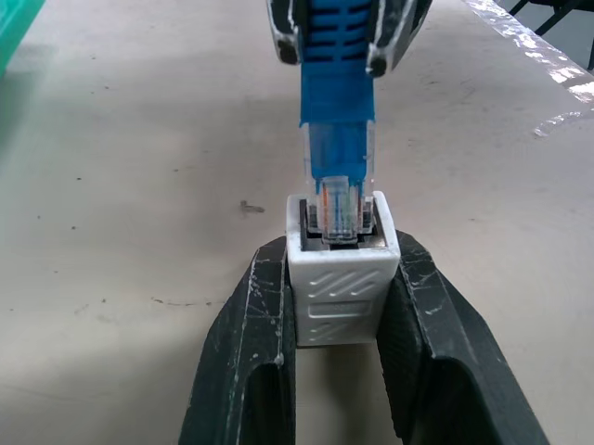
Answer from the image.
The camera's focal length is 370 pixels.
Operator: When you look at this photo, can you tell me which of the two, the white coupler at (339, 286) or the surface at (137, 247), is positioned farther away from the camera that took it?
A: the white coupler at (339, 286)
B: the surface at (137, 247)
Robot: B
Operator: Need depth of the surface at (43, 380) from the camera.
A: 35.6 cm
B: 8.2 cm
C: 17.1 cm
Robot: B
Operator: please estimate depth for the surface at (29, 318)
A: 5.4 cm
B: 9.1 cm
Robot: B
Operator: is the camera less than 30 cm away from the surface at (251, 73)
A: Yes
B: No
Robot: A
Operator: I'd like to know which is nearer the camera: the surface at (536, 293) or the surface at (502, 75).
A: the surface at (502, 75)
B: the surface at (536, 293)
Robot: B
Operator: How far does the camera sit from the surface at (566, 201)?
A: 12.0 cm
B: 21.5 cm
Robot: A
